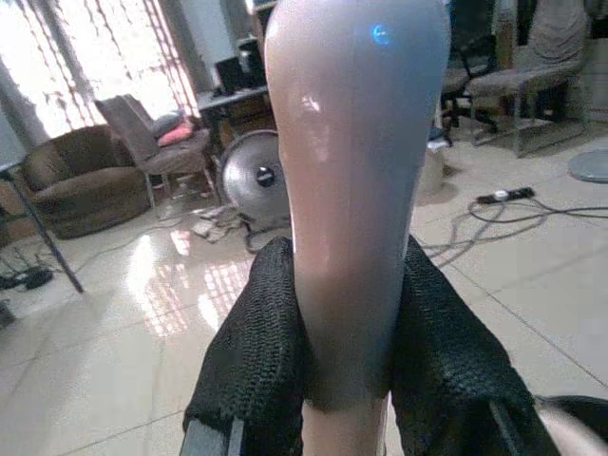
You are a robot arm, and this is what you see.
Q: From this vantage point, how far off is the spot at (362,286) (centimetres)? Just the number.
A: 6.1
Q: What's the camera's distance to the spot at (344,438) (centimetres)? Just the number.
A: 8.3
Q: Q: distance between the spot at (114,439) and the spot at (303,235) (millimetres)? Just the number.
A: 1198
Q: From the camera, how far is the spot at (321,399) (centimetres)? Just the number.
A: 7.5
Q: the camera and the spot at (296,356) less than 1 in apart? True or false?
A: False
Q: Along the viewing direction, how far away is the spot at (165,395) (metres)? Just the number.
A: 1.088
